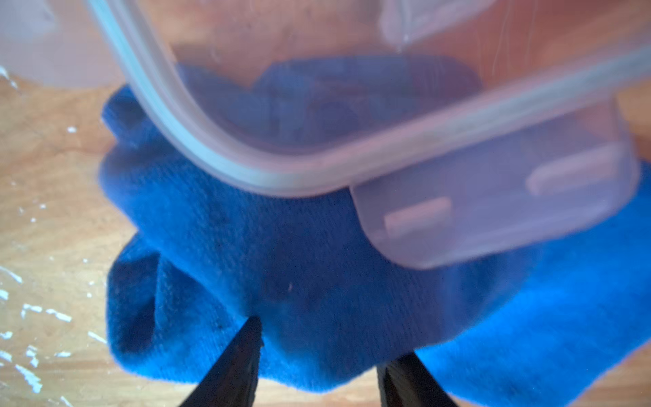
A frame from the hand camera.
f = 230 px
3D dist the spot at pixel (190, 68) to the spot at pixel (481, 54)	0.095 m
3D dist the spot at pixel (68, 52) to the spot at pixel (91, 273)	0.105 m
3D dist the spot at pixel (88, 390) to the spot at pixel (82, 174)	0.192 m
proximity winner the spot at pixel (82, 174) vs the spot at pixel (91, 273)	the spot at pixel (82, 174)
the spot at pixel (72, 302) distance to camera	0.138 m
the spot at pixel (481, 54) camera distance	0.071 m
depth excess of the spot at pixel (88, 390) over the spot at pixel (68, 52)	0.102 m
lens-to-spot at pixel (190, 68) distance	0.078 m
